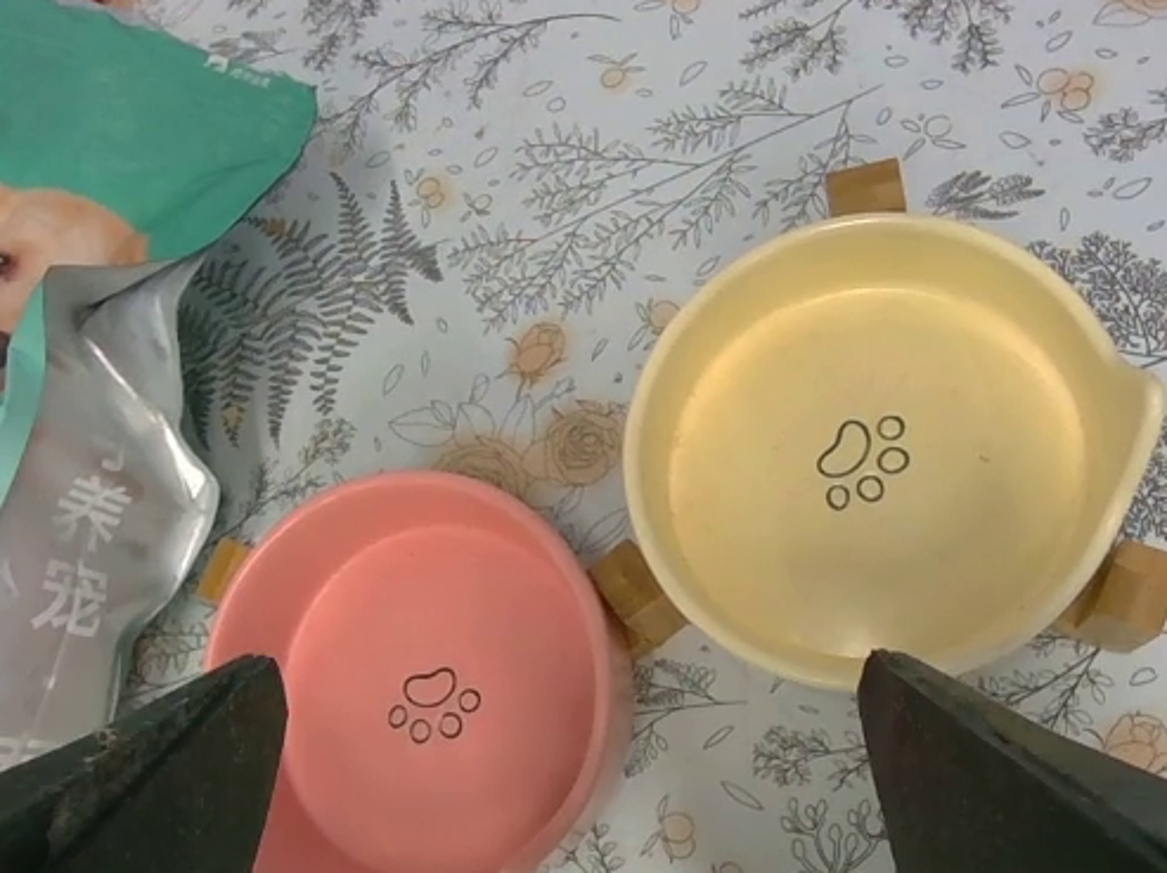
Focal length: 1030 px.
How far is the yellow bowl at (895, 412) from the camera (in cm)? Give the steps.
True size ~ 12.5 cm
Opposite edges: (710, 284), (1050, 623)
Apparent size = sqrt((1050 - 710)**2 + (623 - 284)**2) = 480 px
Distance from the camera = focal length * true size / apparent size = 1030 * 12.5 / 480 = 26.8 cm
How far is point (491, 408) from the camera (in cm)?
35.7
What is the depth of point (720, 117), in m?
0.35
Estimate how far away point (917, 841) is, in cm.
12.9
